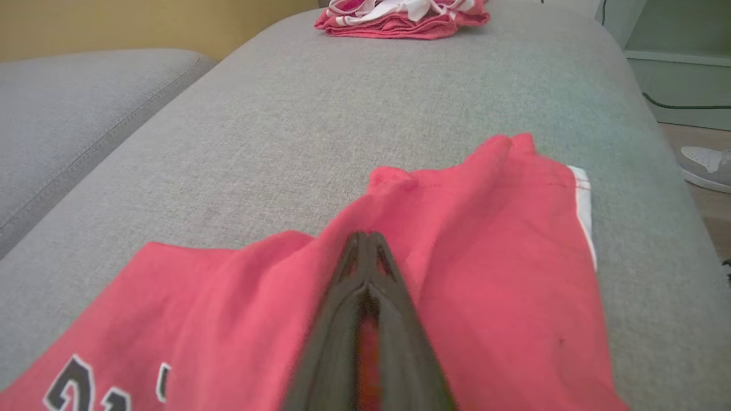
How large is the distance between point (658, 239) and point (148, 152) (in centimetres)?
36.4

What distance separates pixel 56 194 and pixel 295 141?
1.126ft

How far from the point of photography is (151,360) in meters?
0.098

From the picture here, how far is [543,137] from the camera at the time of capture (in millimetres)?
185

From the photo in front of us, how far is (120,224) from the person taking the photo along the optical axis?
17.5cm

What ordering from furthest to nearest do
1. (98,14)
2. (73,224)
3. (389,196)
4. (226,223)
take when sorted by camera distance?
1. (98,14)
2. (73,224)
3. (226,223)
4. (389,196)

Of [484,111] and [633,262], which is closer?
[633,262]

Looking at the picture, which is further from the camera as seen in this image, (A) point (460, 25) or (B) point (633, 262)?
(A) point (460, 25)

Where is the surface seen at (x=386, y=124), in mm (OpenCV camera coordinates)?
(15, -68, 201)

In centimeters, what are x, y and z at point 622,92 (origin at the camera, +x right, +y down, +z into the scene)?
(21.2, -10.4, 21.8)

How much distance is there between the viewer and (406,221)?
125 mm

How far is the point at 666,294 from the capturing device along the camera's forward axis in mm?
127

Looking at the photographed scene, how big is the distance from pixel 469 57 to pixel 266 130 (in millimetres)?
195

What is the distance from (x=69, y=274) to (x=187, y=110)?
0.592 ft

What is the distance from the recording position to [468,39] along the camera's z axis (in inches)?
11.01

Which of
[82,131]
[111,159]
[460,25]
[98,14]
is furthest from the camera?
[98,14]

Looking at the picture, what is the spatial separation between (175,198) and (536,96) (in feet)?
0.899

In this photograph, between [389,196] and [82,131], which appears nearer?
[389,196]

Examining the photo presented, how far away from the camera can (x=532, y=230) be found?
12.2 cm

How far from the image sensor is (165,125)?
262mm

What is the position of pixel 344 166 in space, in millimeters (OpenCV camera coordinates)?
(-13, -33, 178)

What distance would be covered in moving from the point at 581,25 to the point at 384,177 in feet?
1.076

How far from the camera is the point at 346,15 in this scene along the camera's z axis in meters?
0.306
